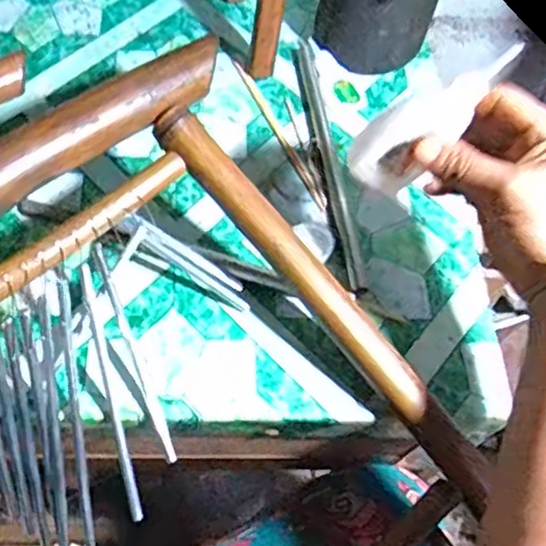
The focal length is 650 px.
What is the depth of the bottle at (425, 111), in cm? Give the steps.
Edge pixels: (366, 186), (521, 42)
Real span ≈ 11.6 cm
Span in the image = √((521 − 366)² + (186 − 42)²) = 212 px
Depth = focal length × real span ÷ span in the image = 650 × 11.6 ÷ 212 = 35.6 cm
